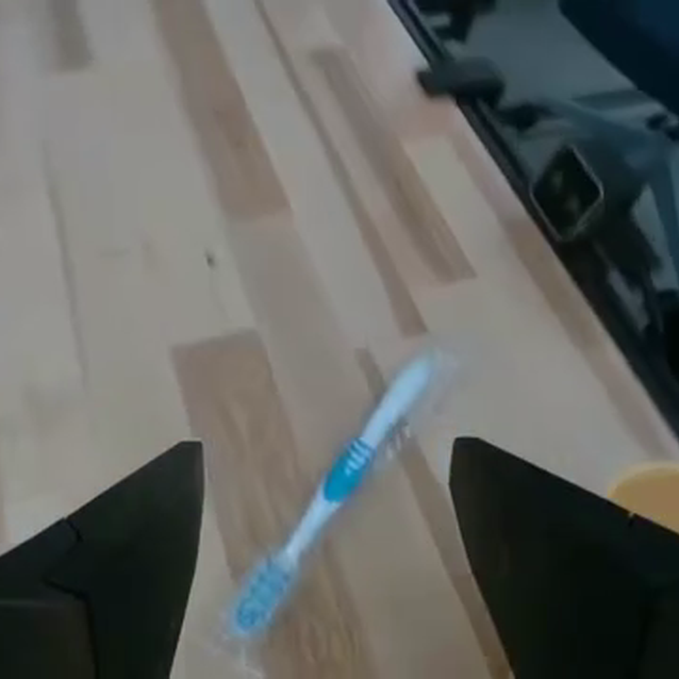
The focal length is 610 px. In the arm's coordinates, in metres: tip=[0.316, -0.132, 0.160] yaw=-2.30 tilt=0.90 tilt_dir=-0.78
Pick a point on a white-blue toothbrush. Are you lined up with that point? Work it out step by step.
White-blue toothbrush: at (272, 576)
Spot straight below the gripper: (282, 604)
Gap right in the image ≈ -0.004 m
Gap up in the image ≈ 0.012 m
Image right, in the arm's axes = (cos(yaw), sin(yaw)) = (cos(-2.30), sin(-2.30)) = (-0.666, -0.746)
Image up, in the arm's axes = (-sin(yaw), cos(yaw)) = (0.746, -0.666)
Move = gap right · image right + gap up · image up = -0.004 · (-0.666, -0.746) + 0.012 · (0.746, -0.666) = (0.012, -0.005) m
Goal = tip + move = (0.316, -0.132) + (0.012, -0.005) = (0.328, -0.137) m
Distance to move = √(0.012² + (-0.005)²) = 0.013 m
Lined up (within 0.02 m)? 0.013 < 0.02, so yes
